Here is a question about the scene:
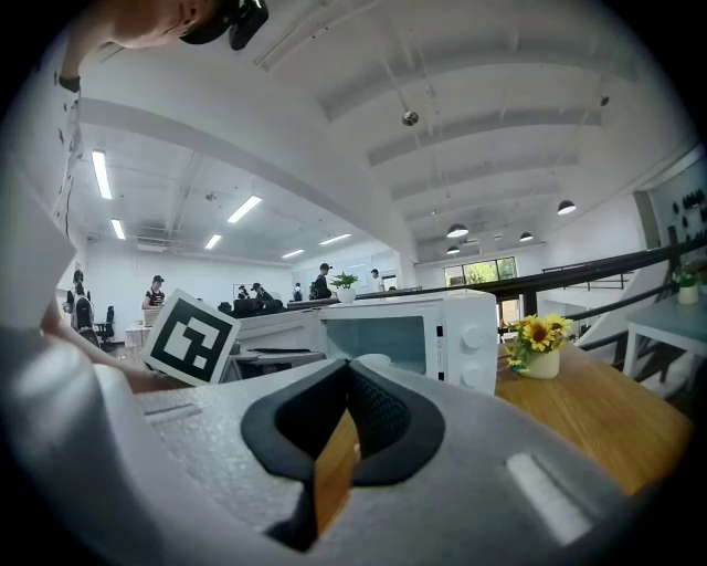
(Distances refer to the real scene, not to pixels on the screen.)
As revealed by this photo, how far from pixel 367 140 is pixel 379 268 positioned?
11.742 ft

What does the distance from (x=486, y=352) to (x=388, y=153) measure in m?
3.640

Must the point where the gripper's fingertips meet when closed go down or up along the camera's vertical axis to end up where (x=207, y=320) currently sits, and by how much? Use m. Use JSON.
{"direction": "up", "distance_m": 0.020}

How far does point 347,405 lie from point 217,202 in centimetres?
455.6

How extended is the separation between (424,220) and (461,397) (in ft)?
18.028

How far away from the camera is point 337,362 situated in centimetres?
9.9

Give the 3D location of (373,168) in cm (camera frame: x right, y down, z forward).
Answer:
(47.0, -232.4, 308.6)

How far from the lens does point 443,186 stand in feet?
11.361

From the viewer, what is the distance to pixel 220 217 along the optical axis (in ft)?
11.377

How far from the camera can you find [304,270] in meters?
6.106

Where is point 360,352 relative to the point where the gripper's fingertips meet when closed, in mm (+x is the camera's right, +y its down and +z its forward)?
(45, 242, 548)

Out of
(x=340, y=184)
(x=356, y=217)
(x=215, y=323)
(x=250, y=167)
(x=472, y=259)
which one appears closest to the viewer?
(x=215, y=323)

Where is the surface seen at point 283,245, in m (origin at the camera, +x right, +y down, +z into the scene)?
(-2.430, -1.228, 5.676)

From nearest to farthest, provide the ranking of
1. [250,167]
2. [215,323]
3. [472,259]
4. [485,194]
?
[215,323] < [250,167] < [485,194] < [472,259]

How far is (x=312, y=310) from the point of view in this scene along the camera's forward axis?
46.0 centimetres

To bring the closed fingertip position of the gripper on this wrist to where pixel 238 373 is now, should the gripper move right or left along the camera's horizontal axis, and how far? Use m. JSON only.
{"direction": "left", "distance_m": 0.093}

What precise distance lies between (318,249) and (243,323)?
5659 millimetres

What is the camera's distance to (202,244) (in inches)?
158.75

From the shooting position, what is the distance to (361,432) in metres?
0.084

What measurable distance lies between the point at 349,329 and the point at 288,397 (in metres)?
0.601

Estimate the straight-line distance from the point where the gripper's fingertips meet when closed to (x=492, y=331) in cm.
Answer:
29.3

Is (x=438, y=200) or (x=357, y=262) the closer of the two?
(x=438, y=200)

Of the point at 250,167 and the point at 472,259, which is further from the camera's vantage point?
the point at 472,259

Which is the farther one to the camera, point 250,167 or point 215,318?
point 250,167

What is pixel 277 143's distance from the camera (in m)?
1.244

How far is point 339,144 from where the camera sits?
2.176 metres

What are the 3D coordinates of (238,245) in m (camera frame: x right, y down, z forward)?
(-3.770, -1.144, 4.898)
